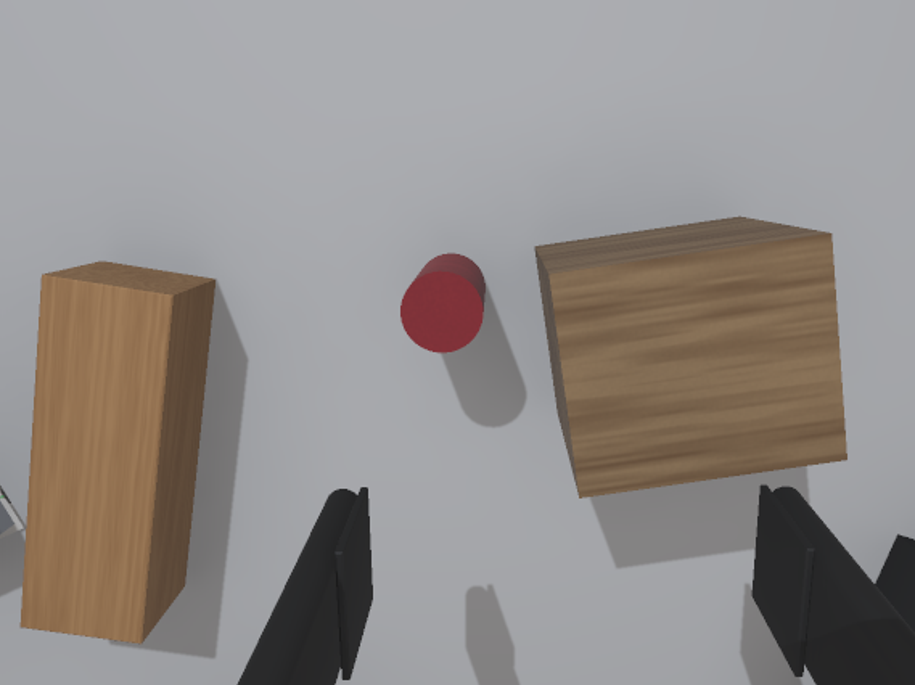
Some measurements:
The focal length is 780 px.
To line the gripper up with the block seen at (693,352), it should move 3 centimeters right and 3 centimeters up.
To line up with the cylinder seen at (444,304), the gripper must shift left.
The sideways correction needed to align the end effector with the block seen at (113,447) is 10 centimeters left.
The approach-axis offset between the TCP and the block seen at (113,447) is 4 centimeters.
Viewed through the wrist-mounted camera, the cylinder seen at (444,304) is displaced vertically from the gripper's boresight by 3 centimeters up.
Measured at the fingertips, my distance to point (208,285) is 11 centimeters.
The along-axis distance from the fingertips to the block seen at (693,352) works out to 2 centimeters.
